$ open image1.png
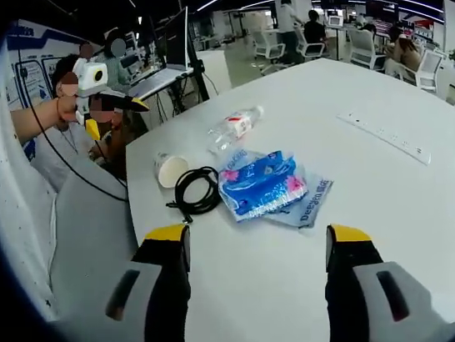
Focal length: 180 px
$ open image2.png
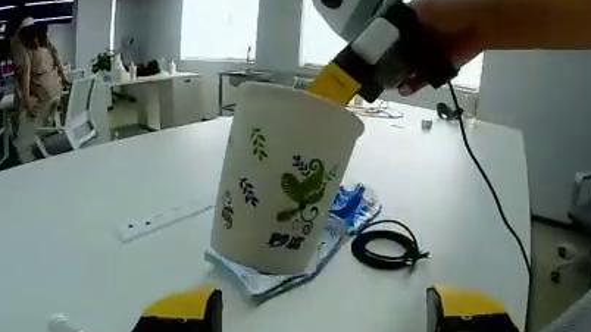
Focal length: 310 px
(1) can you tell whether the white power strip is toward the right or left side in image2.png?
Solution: left
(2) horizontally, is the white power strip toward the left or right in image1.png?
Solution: right
